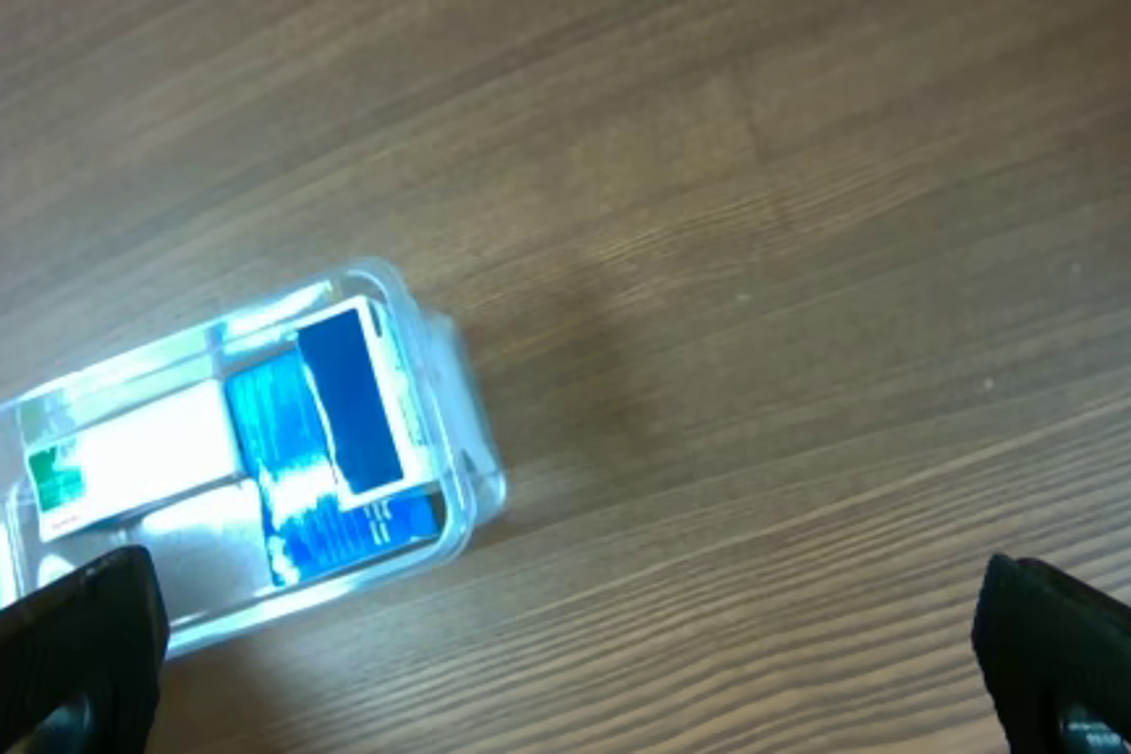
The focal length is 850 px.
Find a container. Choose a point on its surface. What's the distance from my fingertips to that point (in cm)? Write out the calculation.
Where the fingertips would meet: at (590, 591), depth: about 9.5 cm
Container: at (270, 448), depth: about 42.2 cm
Forward = object depth - fingertip depth = 42.2 - 9.5 = 32.7 cm
Right of the fingertips: about -15.9 cm
Down from the fingertips: about 5.0 cm
Straight-line distance = sqrt(forward^2 + right^2 + down^2) = sqrt(32.7^2 + (-15.9)^2 + 5.0^2) = 36.7 cm
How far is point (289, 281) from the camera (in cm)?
47.8
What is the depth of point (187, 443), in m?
0.44
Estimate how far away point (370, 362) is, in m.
0.34
